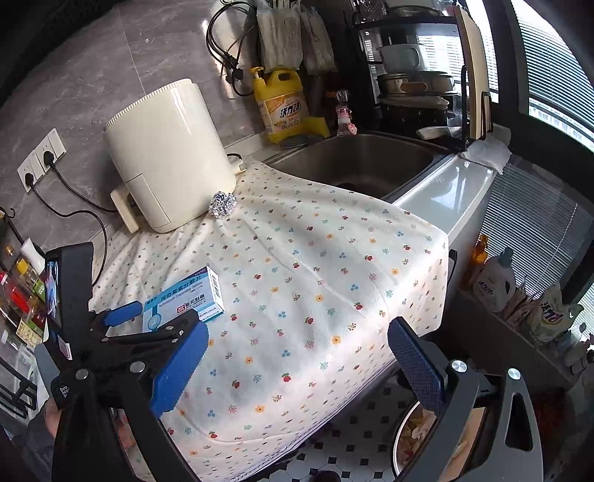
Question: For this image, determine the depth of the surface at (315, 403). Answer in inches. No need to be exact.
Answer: Around 8 inches.

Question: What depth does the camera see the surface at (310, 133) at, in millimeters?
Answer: Roughly 587 millimeters.

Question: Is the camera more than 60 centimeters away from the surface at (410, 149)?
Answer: No

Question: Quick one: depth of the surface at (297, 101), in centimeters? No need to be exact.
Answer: 54 centimeters.

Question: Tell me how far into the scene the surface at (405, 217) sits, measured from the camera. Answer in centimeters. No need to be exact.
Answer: 25 centimeters from the camera.

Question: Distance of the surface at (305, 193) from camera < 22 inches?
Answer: Yes

